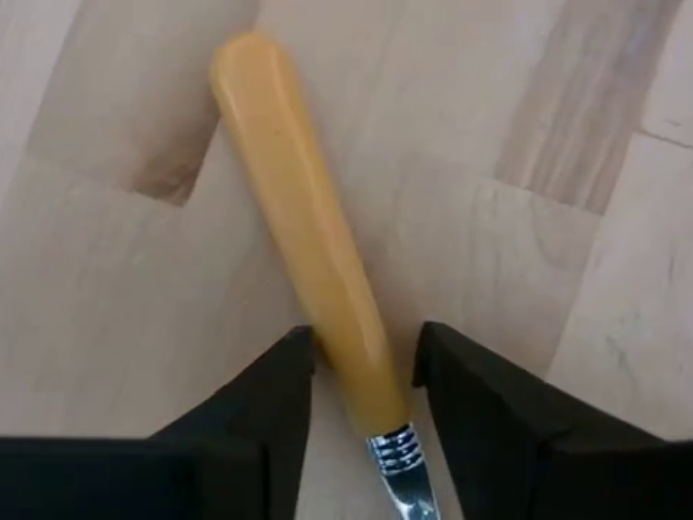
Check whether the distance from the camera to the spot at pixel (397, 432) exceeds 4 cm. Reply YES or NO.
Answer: YES.
